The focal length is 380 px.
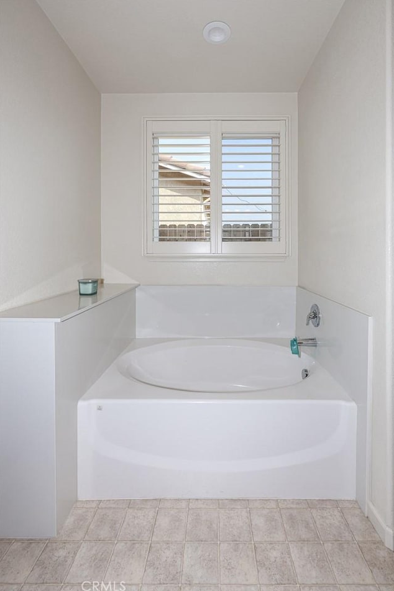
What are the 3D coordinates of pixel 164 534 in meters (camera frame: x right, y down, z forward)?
(-0.12, 0.88, 1.40)

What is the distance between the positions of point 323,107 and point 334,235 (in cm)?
76

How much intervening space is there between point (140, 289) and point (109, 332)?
2.58 feet

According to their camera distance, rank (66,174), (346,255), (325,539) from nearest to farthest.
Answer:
(325,539) → (346,255) → (66,174)

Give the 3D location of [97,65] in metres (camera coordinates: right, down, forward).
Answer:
(-0.63, -1.46, 2.40)

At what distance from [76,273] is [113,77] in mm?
1367

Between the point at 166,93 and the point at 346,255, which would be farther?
the point at 166,93

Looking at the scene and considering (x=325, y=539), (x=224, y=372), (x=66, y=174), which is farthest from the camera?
(x=224, y=372)

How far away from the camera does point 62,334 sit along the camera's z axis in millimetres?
1430

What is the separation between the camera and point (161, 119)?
2825 mm

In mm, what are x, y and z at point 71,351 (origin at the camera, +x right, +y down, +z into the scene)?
(-508, 226, 1529)

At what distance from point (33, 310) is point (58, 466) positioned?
607mm

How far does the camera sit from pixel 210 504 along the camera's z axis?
61.7 inches

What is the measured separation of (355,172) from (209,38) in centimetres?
115

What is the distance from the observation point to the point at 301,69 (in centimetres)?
244

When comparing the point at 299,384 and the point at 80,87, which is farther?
the point at 80,87

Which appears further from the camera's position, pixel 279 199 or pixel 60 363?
pixel 279 199

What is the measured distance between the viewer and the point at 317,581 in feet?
3.92

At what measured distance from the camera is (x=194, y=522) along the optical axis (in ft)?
4.80

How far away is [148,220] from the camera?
287 cm

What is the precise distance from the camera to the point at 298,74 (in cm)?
250

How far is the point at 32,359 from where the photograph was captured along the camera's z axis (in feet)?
4.45

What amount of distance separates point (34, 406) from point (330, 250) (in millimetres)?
1605
